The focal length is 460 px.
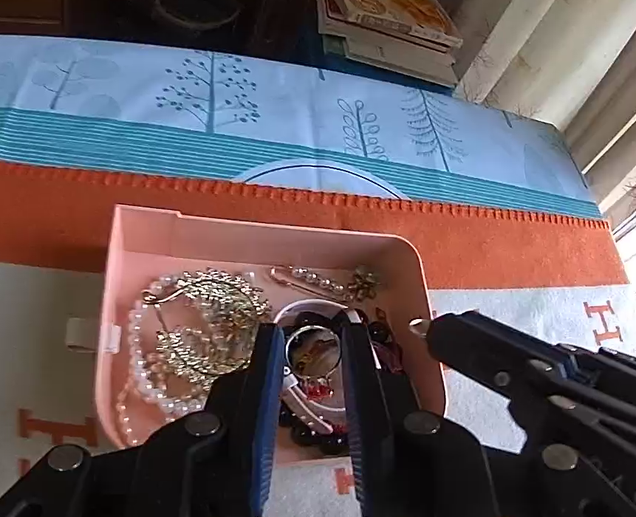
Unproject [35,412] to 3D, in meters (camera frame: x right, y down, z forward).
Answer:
(-0.153, 0.088, 0.203)

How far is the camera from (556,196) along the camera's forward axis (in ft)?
1.429

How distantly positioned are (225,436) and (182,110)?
305 millimetres

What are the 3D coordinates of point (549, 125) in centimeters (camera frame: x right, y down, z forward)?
(29.7, -16.3, 50.9)

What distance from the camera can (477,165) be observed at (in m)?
0.413

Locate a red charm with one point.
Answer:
(318, 390)

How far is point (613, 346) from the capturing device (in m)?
0.359

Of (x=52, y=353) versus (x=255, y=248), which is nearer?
(x=52, y=353)

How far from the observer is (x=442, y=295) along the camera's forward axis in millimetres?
325

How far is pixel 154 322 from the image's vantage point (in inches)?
9.61

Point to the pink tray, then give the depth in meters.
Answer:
[185, 231], 0.248 meters

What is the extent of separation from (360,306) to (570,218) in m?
0.275

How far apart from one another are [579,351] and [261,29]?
106.5cm

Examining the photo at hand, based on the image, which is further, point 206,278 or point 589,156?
point 589,156

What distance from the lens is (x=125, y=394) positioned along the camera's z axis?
222 mm

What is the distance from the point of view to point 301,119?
0.368m

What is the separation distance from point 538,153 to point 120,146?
0.429 meters

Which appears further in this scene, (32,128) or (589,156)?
(589,156)

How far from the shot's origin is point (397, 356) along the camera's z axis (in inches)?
10.53
